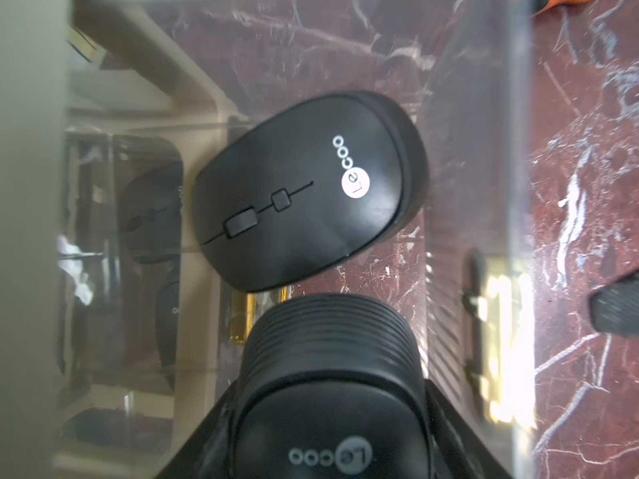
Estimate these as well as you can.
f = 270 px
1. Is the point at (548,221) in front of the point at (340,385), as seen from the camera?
No
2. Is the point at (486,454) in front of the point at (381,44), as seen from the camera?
Yes
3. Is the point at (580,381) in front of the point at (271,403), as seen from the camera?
No
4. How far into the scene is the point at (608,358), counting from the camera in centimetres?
25.0
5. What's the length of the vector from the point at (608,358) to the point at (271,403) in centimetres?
35.4
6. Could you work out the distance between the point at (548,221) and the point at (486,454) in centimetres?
27.9
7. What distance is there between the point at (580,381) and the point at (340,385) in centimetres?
32.9
